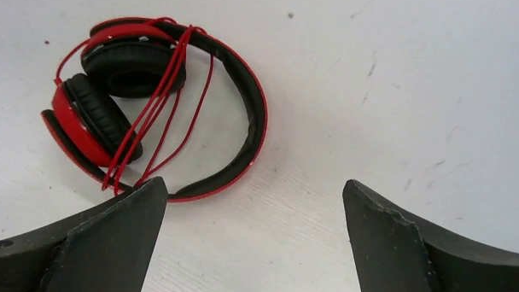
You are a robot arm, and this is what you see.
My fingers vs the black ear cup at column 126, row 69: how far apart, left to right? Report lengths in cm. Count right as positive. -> -12.3
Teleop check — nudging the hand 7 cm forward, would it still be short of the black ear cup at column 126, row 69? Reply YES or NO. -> YES.
